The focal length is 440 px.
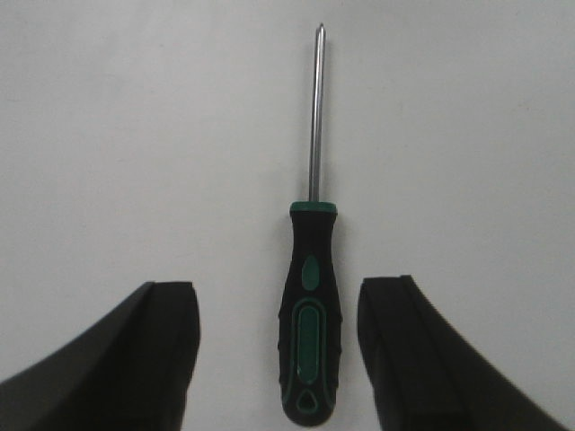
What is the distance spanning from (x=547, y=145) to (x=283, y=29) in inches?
6.32

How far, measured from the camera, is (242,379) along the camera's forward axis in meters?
0.247

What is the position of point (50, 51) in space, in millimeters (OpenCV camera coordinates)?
(-146, -93, 287)

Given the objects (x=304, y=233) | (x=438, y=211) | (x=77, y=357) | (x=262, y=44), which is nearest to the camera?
(x=77, y=357)

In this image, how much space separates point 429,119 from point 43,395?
0.753 feet

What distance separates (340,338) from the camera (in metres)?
0.218

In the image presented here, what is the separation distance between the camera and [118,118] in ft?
0.903

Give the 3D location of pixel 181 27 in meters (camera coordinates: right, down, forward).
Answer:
(-0.059, -0.104, 0.275)

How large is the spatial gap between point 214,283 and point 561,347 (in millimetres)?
185

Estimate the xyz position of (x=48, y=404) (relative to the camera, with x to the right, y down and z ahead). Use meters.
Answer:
(-0.032, 0.029, 0.062)

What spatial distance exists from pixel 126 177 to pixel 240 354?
0.125 metres

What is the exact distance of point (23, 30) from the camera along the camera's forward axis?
0.955 ft

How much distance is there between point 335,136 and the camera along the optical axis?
0.254 meters

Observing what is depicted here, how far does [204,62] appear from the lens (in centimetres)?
27.0

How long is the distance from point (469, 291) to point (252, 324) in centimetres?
11.8

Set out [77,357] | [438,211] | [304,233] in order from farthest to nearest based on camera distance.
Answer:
1. [438,211]
2. [304,233]
3. [77,357]

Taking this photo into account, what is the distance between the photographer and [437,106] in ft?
0.814

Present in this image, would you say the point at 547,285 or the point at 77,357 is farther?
the point at 547,285

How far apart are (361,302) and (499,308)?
162 millimetres

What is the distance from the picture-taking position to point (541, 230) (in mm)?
235

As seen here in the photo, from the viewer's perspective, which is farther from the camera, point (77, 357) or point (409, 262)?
point (409, 262)

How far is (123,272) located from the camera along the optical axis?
0.266 metres
